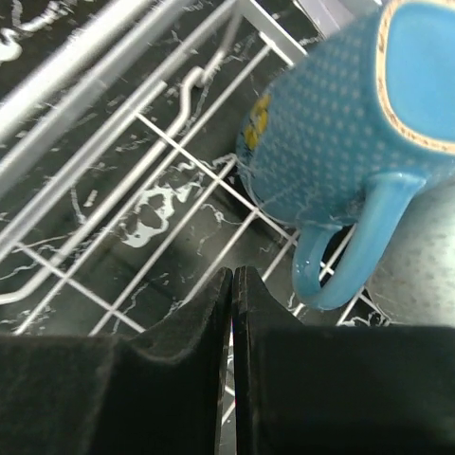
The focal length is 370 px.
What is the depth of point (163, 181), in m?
0.23
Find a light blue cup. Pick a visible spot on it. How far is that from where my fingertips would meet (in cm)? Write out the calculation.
Where the fingertips would meet: pixel (234, 273), depth ~ 14.9 cm
Light blue cup: pixel (393, 104), depth ~ 10.7 cm
Forward = object depth - fingertip depth = 10.7 - 14.9 = -4.2 cm
Right of the fingertips ~ 4.8 cm
Down from the fingertips ~ -5.3 cm
Distance = sqrt(forward**2 + right**2 + down**2) = sqrt((-4.2)**2 + 4.8**2 + (-5.3)**2) = 8.3 cm
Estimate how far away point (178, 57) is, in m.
0.19
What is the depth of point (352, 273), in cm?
13.3
